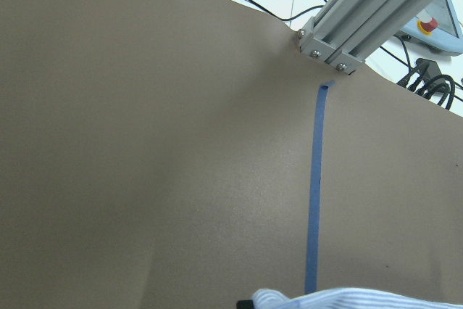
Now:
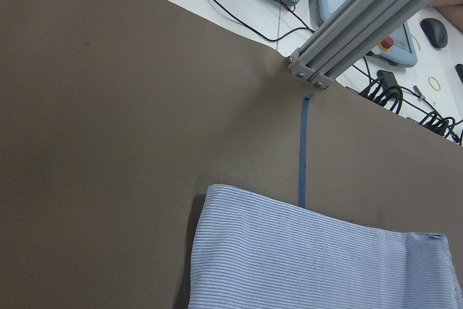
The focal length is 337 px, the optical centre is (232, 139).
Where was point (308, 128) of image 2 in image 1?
[325, 128]
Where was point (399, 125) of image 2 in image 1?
[452, 125]
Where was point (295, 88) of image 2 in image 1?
[309, 72]
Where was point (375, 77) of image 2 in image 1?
[414, 65]
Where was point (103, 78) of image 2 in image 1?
[11, 50]
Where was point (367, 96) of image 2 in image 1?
[406, 87]
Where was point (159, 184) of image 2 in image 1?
[81, 213]
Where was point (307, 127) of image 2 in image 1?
[324, 126]
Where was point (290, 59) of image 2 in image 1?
[301, 32]
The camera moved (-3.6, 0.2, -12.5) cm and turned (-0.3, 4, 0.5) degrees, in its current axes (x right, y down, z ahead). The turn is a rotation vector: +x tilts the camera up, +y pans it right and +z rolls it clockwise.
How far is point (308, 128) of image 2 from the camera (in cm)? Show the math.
Same point in image 1: (325, 128)
Lens distortion: small
With the camera's turn undone = (325, 128) rotated by (0.3, -4, -0.5) degrees = (300, 126)
Shift in x = 300 − 308 = -8 px, too small to triangulate
Depth ≈ 44.8 cm
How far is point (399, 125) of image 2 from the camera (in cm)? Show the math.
Same point in image 1: (452, 125)
Lens distortion: small
With the camera's turn undone = (452, 125) rotated by (0.3, -4, -0.5) degrees = (420, 122)
Shift in x = 420 − 399 = 21 px
Pixels from centre = 420 − 232 = 188 px
Depth = (focal length × move right − pixels from centre × move ahead) / shift = (337 × (-3.6) − 188 × (-12.5)) / 21 = (-1213.2 − (-2350)) / 21 = 1136.8 / 21 = 54.1 cm
